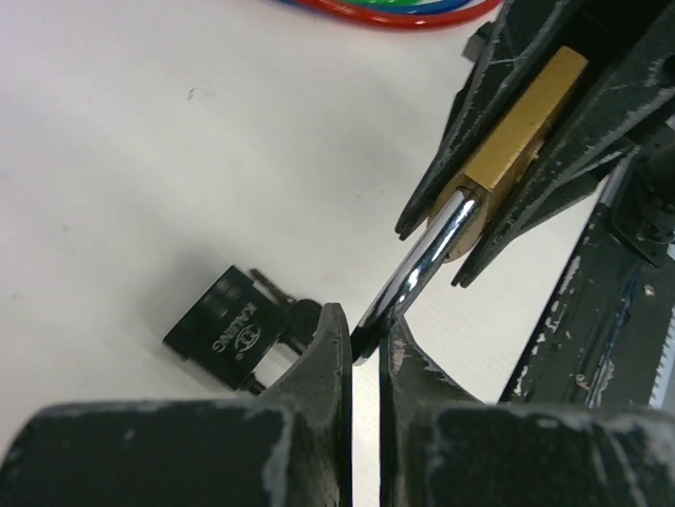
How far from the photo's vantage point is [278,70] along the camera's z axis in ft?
1.177

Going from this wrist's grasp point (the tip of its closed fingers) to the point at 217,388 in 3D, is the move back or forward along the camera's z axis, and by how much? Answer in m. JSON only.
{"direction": "forward", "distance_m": 0.116}

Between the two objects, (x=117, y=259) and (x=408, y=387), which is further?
(x=117, y=259)

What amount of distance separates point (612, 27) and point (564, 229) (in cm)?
31.2

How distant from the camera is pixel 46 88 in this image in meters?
0.298

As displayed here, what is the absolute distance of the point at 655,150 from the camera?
1.500ft

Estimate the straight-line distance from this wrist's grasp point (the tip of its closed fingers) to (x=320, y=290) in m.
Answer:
0.158

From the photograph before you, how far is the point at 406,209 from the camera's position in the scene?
14.1 cm

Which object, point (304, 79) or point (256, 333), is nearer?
point (256, 333)

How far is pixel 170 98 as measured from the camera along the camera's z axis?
0.322m

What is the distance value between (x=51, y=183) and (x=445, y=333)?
0.267m

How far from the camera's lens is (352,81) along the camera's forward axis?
14.90 inches

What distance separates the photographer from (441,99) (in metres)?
0.404

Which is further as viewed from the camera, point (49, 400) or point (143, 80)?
point (143, 80)

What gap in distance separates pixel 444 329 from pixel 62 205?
25.4 cm

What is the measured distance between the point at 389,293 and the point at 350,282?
0.190m

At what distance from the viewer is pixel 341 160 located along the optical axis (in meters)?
0.347

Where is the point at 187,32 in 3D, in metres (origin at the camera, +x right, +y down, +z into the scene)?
(-0.110, -0.163, 0.345)

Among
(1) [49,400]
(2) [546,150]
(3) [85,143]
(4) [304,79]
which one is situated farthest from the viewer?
(4) [304,79]

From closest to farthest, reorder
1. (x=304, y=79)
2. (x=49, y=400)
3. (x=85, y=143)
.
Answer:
(x=49, y=400), (x=85, y=143), (x=304, y=79)

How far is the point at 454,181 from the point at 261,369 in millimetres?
191

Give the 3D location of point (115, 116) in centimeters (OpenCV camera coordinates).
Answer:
(-14.2, -8.8, 30.5)

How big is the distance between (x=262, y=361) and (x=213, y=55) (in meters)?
0.226

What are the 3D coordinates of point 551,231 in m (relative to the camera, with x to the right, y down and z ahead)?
(0.191, -0.019, 0.392)

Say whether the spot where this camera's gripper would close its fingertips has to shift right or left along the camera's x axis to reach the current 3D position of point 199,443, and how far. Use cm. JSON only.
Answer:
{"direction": "left", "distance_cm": 2.1}

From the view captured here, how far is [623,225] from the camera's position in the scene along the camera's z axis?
0.411 metres

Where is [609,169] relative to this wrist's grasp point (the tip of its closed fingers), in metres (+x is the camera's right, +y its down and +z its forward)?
(0.091, -0.051, 0.014)
